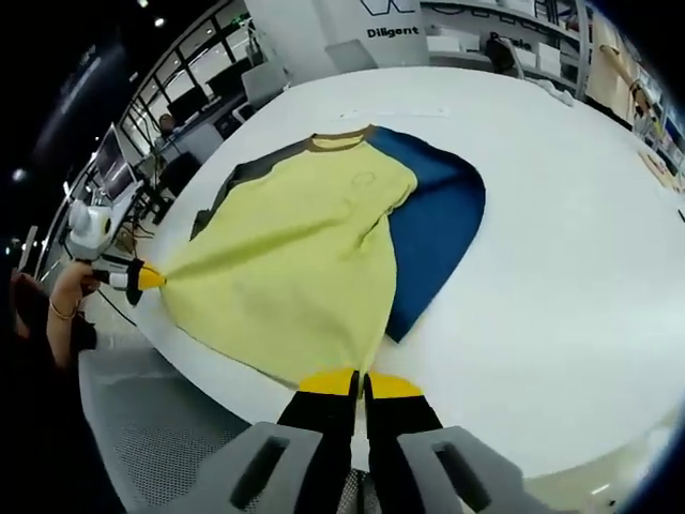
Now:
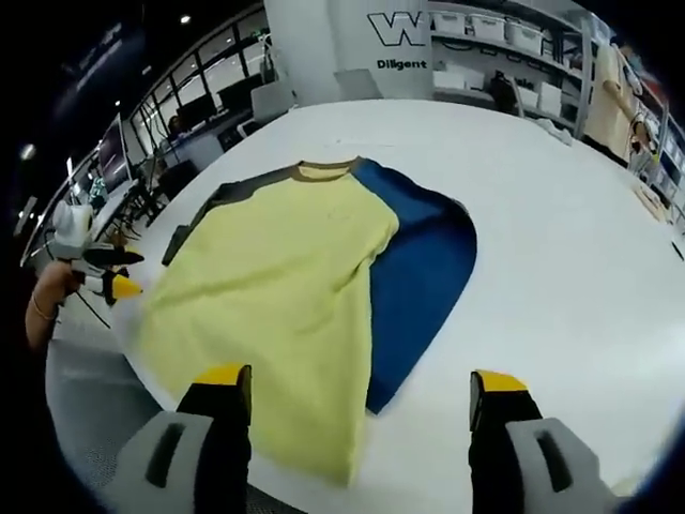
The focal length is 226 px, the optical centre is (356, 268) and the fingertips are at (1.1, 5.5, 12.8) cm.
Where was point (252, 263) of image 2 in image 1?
[281, 231]
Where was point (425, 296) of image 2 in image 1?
[441, 241]
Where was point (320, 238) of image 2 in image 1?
[344, 200]
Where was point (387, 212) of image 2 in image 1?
[405, 171]
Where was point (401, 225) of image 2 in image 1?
[419, 182]
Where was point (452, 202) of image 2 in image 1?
[463, 161]
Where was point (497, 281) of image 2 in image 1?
[505, 230]
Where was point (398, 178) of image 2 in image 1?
[412, 141]
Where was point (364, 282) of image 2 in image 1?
[387, 232]
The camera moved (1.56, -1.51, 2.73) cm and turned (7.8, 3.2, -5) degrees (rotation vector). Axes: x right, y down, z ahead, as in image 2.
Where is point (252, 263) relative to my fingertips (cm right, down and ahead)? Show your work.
In image 1: (281, 231)
Lens distortion: too large to triangulate
Depth by eye ~ 25.5 cm
Right of the camera ~ -12.7 cm
Down from the camera ~ -0.6 cm
From the fingertips = (right, down, depth) - fingertips = (-12.7, -0.6, 25.5) - (1.1, 5.5, 12.8) = (-13.8, -6.1, 12.7) cm
Between the fingers? no
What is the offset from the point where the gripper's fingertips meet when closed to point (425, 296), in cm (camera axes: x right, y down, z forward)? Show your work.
In image 1: (441, 241)
Lens distortion: too large to triangulate
Depth by eye ~ 20.0 cm
Right of the camera ~ 6.4 cm
Down from the camera ~ 2.6 cm
From the fingertips = (right, down, depth) - fingertips = (6.4, 2.6, 20.0) - (1.1, 5.5, 12.8) = (5.3, -2.9, 7.2) cm
Between the fingers? no
